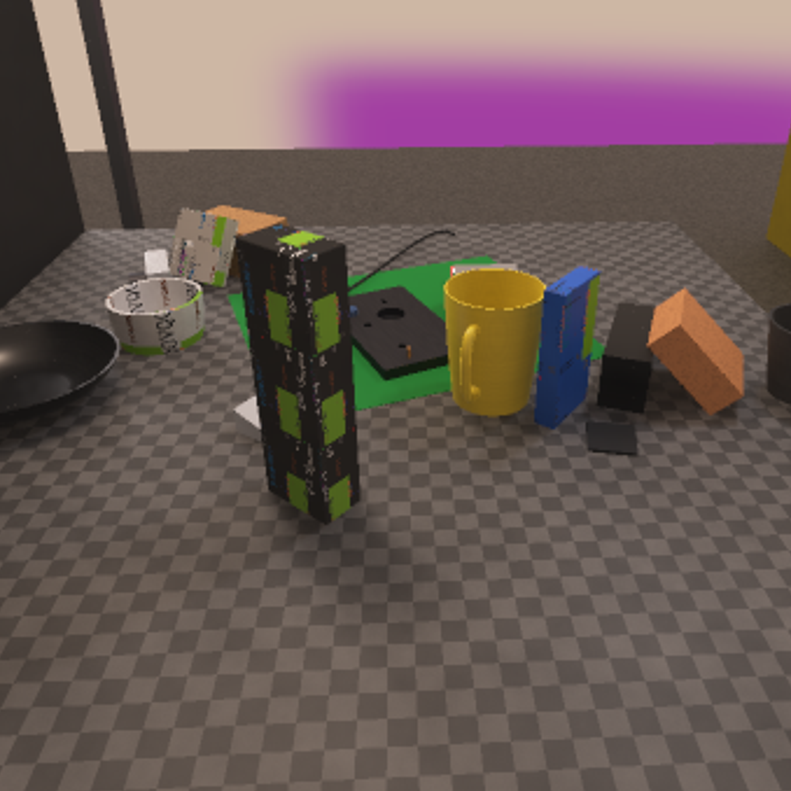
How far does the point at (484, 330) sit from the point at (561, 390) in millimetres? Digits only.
95
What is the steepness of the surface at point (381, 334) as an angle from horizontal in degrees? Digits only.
0
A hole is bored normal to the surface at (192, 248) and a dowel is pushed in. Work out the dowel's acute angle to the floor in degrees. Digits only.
28
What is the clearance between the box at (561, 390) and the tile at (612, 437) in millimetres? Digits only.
20
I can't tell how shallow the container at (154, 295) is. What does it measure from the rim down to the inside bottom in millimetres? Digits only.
49
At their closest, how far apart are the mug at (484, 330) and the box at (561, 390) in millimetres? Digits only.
12
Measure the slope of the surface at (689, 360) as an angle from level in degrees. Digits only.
89
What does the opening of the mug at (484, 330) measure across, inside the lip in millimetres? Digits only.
94
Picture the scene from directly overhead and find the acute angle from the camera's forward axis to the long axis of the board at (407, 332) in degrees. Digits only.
24
